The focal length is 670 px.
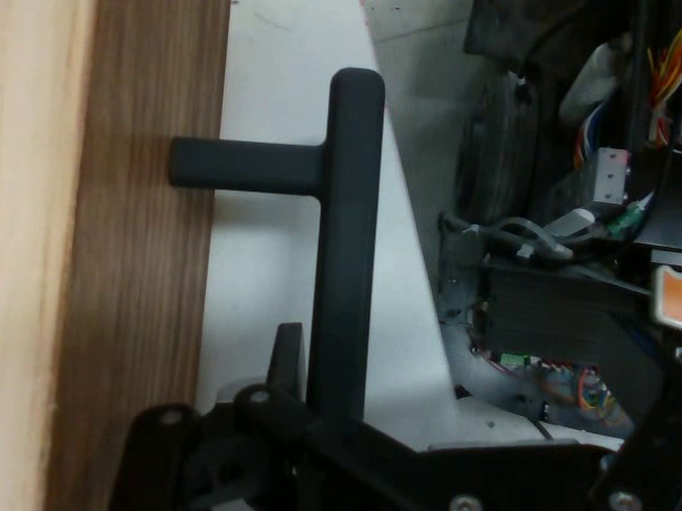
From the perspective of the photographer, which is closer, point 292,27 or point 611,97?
point 292,27

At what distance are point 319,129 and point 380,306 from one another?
0.218ft

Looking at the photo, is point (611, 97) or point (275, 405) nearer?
point (275, 405)

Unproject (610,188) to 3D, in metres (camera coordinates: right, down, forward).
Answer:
(0.185, -0.046, 0.462)

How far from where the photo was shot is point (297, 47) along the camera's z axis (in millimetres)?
241

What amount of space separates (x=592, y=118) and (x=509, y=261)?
13.5 centimetres

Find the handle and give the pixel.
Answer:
(343, 238)

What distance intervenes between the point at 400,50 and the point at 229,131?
54.8 cm

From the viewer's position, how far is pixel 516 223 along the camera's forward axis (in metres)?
0.56

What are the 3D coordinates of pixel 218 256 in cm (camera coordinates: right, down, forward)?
(-4.3, 0.0, 23.6)

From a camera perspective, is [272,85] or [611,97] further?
[611,97]

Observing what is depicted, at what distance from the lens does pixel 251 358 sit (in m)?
0.23

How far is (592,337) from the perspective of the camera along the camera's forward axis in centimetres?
55.7

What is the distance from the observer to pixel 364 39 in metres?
0.24

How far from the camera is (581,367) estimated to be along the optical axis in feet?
1.85

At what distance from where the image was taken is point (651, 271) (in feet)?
1.81

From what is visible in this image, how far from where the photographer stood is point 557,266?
574 millimetres
